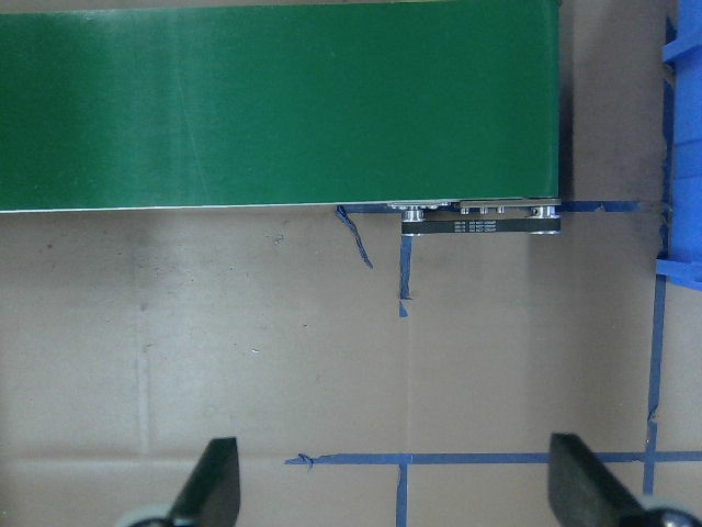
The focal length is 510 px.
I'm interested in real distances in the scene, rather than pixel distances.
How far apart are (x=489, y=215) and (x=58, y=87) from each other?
35.0 cm

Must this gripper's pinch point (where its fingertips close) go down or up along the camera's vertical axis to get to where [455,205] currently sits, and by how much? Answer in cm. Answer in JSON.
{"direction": "up", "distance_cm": 10.3}

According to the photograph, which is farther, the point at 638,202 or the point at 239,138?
the point at 638,202

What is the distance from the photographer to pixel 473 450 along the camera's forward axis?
19.22 inches

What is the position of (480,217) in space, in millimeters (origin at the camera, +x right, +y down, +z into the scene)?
(102, -37, 410)

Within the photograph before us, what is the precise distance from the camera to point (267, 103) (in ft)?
1.289

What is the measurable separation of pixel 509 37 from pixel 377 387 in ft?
1.045

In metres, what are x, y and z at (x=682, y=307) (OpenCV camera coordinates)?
(0.309, 0.042, 0.476)

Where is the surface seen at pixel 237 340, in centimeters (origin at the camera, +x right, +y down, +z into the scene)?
(-10.9, 7.3, 47.9)

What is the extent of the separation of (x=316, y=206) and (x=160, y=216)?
0.471ft

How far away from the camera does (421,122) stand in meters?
0.394

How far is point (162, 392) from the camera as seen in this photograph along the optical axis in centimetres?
48.4

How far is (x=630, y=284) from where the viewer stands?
0.474m

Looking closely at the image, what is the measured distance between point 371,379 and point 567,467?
357 mm

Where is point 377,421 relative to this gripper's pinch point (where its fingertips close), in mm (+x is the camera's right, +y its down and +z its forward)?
(12, 92, 326)

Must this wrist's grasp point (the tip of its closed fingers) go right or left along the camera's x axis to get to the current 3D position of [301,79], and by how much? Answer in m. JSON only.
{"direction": "left", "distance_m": 0.052}

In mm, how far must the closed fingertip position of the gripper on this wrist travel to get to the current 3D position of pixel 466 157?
284

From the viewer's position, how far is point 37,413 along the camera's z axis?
19.12 inches

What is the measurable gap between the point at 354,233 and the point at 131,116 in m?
0.208

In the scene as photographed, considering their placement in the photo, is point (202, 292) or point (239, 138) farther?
point (202, 292)

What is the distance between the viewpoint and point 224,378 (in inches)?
19.00

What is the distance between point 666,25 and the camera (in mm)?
453

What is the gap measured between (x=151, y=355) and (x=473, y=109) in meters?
0.360

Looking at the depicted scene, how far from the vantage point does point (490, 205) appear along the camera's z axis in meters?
0.394
